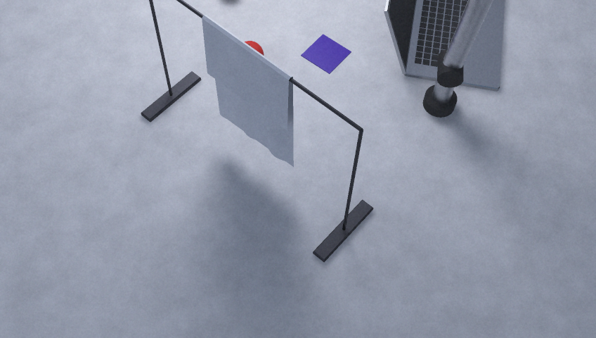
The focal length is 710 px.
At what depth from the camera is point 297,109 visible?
162.6 centimetres

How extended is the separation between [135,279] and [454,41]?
793 mm

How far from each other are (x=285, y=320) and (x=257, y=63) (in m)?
0.495

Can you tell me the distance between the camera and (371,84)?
166.8 centimetres

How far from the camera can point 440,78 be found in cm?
151.1

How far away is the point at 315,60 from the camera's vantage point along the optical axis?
1698 mm

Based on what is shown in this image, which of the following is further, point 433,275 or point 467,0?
point 467,0

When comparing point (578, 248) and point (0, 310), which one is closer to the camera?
point (0, 310)

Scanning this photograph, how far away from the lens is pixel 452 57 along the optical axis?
146.7cm

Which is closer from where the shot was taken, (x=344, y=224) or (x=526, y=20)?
(x=344, y=224)

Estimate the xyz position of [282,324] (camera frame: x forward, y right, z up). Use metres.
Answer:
(1.369, -0.030, -0.297)

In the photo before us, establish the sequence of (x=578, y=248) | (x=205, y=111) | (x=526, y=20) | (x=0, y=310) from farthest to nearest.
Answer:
(x=526, y=20) → (x=205, y=111) → (x=578, y=248) → (x=0, y=310)

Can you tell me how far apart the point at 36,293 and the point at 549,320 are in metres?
0.999

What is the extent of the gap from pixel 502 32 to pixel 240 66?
778 millimetres

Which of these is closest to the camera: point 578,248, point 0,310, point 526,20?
point 0,310

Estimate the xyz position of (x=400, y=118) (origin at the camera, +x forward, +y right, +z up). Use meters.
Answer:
(1.620, 0.234, 0.114)

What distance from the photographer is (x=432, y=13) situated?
1.768 metres

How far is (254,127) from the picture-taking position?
1456 millimetres

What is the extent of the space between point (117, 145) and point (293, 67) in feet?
1.462

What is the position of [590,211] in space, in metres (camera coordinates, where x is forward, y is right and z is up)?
(1.509, 0.617, -0.090)

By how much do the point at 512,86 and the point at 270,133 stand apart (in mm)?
626

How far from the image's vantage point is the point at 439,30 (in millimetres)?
1741

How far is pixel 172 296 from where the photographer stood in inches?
54.79
